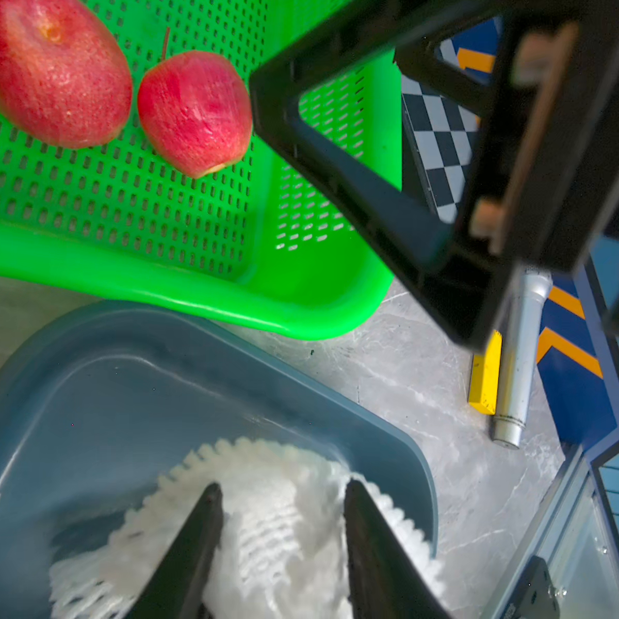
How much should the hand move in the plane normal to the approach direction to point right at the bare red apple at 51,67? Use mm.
Left 97 millimetres, up 105 millimetres
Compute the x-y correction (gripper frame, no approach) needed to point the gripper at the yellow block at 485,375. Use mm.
Right 217 millimetres, down 147 millimetres
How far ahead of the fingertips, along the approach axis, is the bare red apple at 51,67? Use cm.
10.8 centimetres
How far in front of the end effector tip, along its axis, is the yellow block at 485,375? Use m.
0.242 metres
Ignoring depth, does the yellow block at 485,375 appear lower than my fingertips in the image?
No
